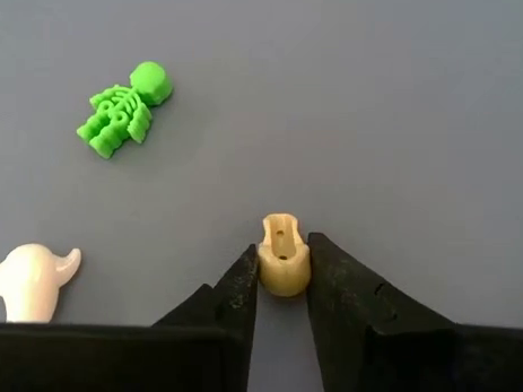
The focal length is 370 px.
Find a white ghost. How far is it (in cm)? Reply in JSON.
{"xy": [27, 281], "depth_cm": 10.1}
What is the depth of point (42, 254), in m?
0.104
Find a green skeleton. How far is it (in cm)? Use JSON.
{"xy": [128, 107], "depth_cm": 11.5}
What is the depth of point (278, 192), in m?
0.116
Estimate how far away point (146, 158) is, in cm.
12.1
